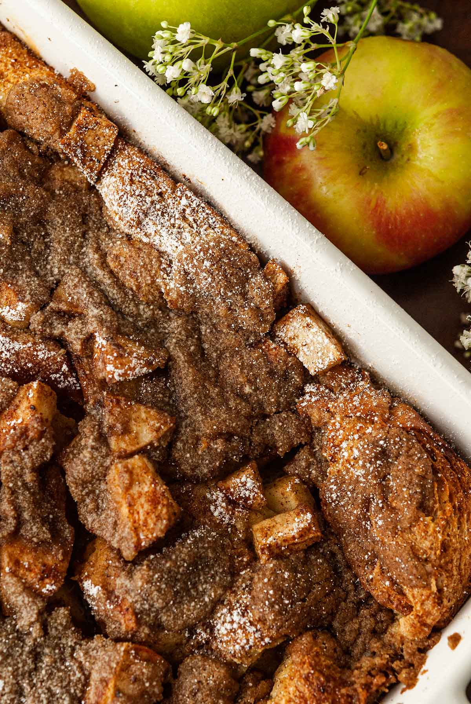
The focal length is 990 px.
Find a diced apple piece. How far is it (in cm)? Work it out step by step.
Pixel: (140, 504)
Endpoints: (134, 455), (146, 547)
Size in the image = sqrt((146 - 134)^2 + (547 - 455)^2) = 93 px
Real size ≈ 2.7 cm
Depth = focal length * real size / size in the image = 990 * 2.7 / 93 = 28.7 cm
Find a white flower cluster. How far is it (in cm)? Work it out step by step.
Pixel: (300, 74)
Endpoints: (298, 148), (304, 7)
Size in the image = sqrt((304 - 298)^2 + (148 - 7)^2) = 141 px
Real size ≈ 4.9 cm
Depth = focal length * real size / size in the image = 990 * 4.9 / 141 = 34.4 cm
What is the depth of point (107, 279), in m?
0.323
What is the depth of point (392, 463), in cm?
30.9
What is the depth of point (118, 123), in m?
0.342
